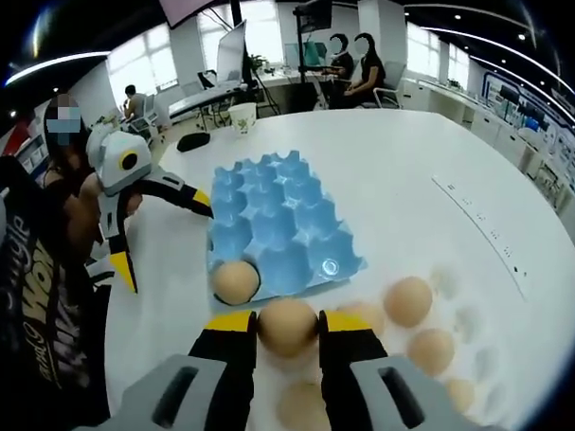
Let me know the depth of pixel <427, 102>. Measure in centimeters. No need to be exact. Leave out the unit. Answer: 204
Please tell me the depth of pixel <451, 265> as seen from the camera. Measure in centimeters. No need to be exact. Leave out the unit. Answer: 18
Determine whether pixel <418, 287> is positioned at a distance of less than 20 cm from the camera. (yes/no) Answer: yes
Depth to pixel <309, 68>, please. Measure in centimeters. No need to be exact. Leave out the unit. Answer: 141
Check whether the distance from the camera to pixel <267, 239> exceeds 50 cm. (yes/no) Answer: no
